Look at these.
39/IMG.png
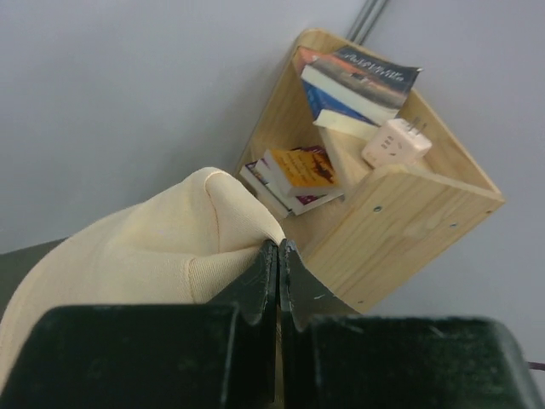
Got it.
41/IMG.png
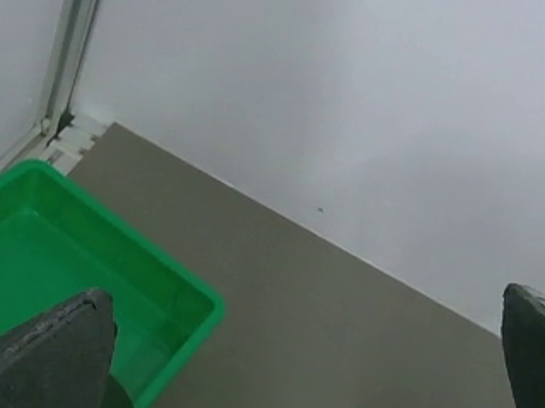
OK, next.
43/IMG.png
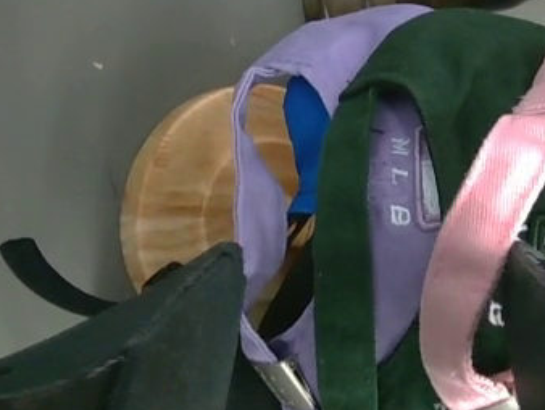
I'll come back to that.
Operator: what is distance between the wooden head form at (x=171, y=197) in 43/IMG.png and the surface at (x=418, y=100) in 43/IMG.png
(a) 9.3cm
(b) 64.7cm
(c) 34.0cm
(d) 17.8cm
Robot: (d) 17.8cm
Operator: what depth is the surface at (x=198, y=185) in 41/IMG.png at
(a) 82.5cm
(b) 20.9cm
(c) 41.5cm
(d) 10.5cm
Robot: (a) 82.5cm
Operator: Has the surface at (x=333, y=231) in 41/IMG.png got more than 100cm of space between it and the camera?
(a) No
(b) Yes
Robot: (a) No
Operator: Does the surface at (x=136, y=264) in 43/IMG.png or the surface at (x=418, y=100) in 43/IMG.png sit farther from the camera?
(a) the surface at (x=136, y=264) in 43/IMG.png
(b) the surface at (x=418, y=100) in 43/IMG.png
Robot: (a) the surface at (x=136, y=264) in 43/IMG.png
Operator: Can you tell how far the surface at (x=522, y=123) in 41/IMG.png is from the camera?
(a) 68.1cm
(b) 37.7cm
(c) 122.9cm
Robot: (a) 68.1cm
